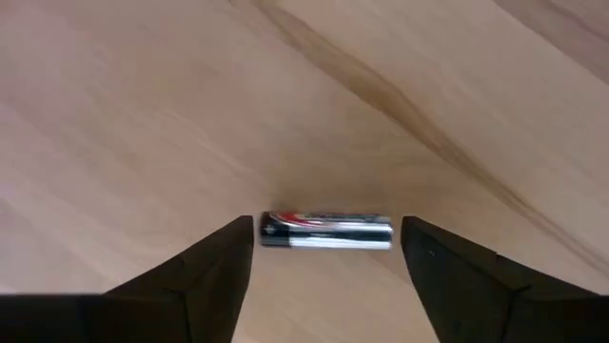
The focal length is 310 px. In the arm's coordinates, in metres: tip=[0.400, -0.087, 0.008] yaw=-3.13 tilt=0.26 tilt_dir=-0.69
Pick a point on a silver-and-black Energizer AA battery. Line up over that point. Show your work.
Silver-and-black Energizer AA battery: pixel (290, 230)
Spot straight below the gripper: (337, 223)
Gap right in the image ~ -0.018 m
Gap up in the image ~ -0.003 m
Image right, in the arm's axes = (cos(yaw), sin(yaw)) = (cos(-3.13), sin(-3.13)) = (-1.000, -0.012)
Image up, in the arm's axes = (-sin(yaw), cos(yaw)) = (0.012, -1.000)
Move = gap right * image right + gap up * image up = -0.018 * (-1.000, -0.012) + (-0.003) * (0.012, -1.000) = (0.018, 0.003) m
Goal = tip + move = (0.400, -0.087) + (0.018, 0.003) = (0.418, -0.084) m
Length of the move = sqrt(0.018**2 + 0.003**2) = 0.018 m
Lined up before moving (within 0.02 m)? 0.018 < 0.02, so yes
